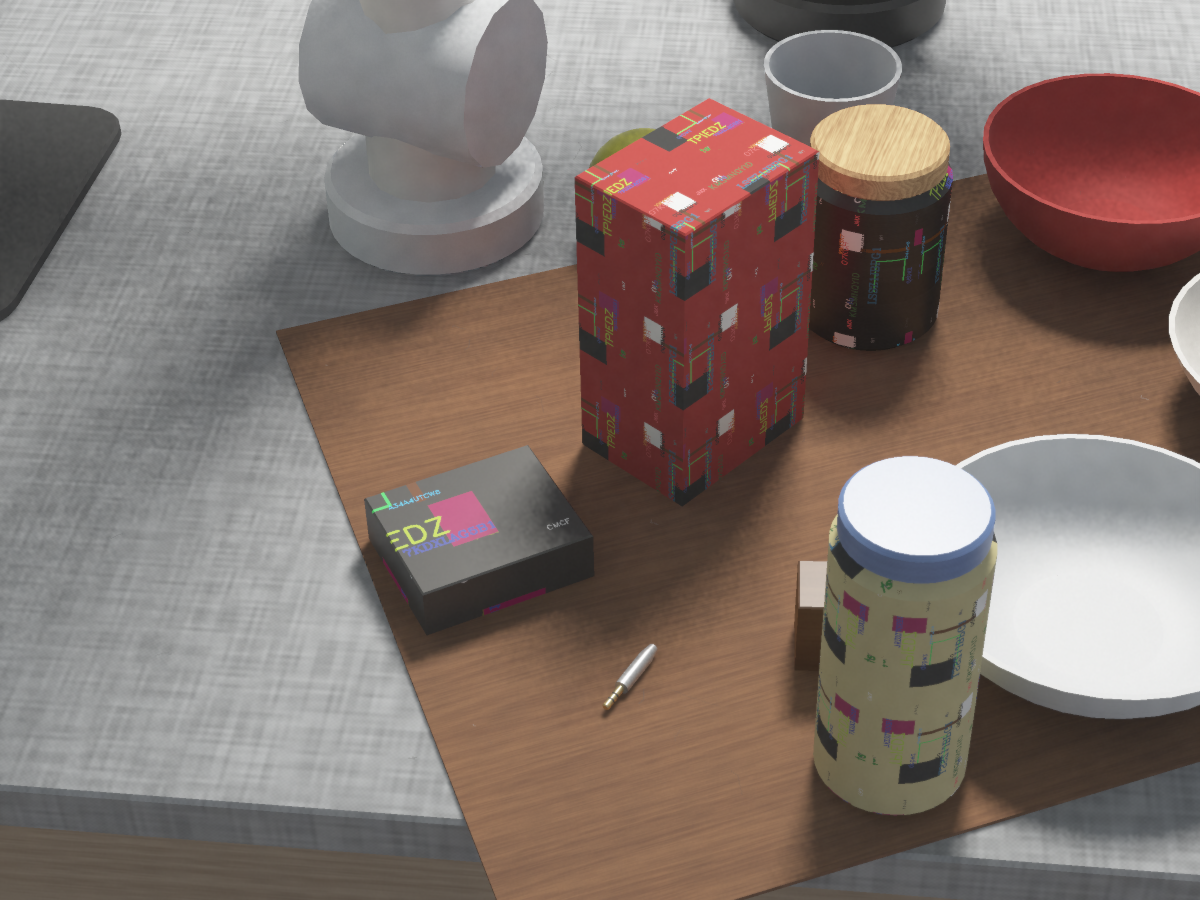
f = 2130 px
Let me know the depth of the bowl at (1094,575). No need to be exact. about 100cm
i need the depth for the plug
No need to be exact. about 96cm
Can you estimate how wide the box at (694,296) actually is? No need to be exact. about 12cm
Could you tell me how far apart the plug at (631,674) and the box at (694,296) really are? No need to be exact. about 17cm
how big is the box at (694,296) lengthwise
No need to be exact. about 19cm
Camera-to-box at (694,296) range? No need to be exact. about 97cm
